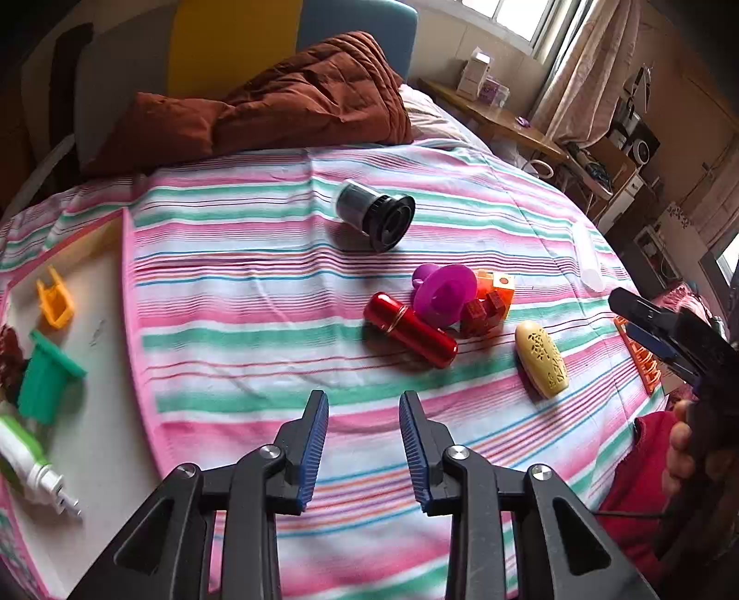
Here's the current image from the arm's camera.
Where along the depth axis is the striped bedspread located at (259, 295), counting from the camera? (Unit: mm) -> Roughly 199 millimetres.
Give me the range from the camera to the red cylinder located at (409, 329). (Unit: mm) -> Its depth is about 192 millimetres.
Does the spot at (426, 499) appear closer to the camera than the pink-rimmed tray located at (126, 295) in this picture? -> Yes.
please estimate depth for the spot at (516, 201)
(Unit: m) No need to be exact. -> About 0.39 metres from the camera.
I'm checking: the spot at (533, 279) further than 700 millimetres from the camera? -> No.
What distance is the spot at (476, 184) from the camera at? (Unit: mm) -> Close to 377 millimetres.
